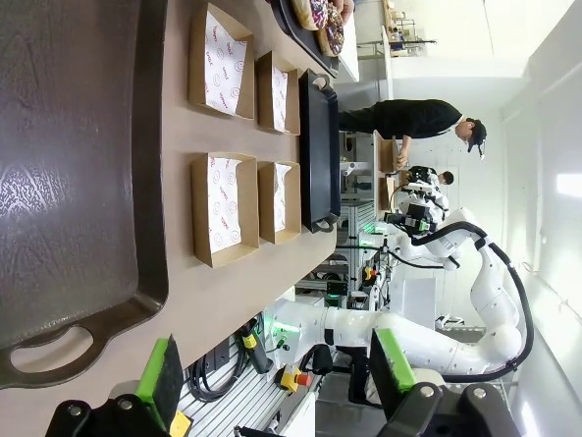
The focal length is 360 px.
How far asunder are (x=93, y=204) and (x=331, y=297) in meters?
2.352

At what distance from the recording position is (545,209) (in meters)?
2.801

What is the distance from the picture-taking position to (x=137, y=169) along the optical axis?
1.094ft

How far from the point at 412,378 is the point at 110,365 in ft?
1.016

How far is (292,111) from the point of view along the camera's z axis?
0.731m

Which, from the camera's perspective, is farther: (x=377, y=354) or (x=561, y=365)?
(x=561, y=365)

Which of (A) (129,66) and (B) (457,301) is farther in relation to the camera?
(B) (457,301)

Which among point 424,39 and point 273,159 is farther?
point 424,39

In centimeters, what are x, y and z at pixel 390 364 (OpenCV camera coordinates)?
(3.3, 4.9, 10.9)

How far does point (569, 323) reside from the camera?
2.252 m

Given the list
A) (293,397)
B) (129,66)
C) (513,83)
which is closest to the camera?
(129,66)

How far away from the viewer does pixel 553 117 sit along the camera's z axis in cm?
241.8

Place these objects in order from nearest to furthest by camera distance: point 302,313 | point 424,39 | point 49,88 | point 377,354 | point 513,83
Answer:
point 377,354
point 49,88
point 302,313
point 513,83
point 424,39

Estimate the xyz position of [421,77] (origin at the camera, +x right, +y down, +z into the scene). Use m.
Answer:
(1.336, -1.450, 3.281)

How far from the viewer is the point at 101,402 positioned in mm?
285

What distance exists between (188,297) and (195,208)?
11.2 centimetres

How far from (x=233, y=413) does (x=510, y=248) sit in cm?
408.5

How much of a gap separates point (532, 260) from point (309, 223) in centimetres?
347.8

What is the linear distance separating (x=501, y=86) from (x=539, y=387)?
10.194ft

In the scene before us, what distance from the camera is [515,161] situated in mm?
3474

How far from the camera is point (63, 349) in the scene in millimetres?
247

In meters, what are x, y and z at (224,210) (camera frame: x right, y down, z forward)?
(-0.096, -0.011, 0.506)

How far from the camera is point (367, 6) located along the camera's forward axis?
3.295 m
